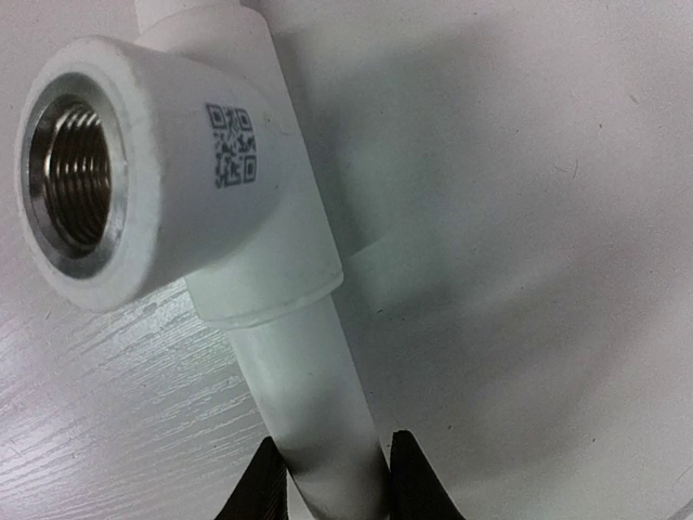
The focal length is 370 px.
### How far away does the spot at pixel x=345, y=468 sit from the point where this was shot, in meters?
0.077

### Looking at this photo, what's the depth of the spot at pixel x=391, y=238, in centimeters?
10.1

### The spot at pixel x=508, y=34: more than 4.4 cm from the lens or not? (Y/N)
Y

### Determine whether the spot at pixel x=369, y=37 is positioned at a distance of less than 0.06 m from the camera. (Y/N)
N

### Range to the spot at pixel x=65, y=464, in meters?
0.105

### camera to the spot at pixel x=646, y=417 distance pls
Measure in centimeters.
12.0

